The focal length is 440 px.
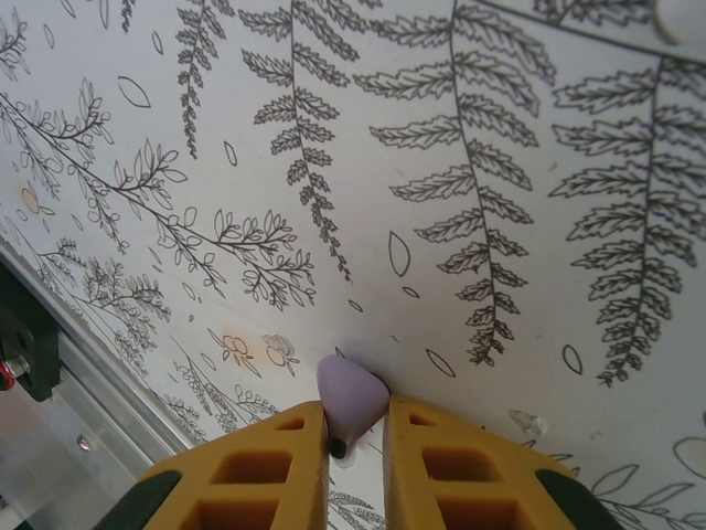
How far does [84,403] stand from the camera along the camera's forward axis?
0.699 feet

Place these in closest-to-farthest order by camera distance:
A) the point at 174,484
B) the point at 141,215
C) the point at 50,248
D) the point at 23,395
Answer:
the point at 174,484 → the point at 141,215 → the point at 50,248 → the point at 23,395

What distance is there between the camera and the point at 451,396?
83 millimetres

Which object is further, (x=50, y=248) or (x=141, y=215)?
(x=50, y=248)

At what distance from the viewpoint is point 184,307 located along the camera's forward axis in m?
0.12

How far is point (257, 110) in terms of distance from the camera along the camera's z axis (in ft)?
0.26

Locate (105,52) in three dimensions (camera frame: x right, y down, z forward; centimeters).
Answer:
(-5.5, -4.7, 9.5)

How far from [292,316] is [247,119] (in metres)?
0.04

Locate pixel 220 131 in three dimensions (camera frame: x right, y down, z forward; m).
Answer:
(-0.027, -0.026, 0.087)

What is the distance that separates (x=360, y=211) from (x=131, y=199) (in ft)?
0.23

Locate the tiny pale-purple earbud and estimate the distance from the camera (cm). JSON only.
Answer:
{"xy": [351, 394], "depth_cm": 8.6}

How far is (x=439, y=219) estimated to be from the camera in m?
0.07

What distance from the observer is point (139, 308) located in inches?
5.45

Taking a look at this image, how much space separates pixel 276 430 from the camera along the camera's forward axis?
7.7cm

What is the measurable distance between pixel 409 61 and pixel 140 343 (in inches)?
5.19

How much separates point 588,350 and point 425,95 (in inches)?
1.77

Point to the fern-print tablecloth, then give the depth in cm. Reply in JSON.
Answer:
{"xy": [496, 166], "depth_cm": 6.1}

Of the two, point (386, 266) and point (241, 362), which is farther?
point (241, 362)

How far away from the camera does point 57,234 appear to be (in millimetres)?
148
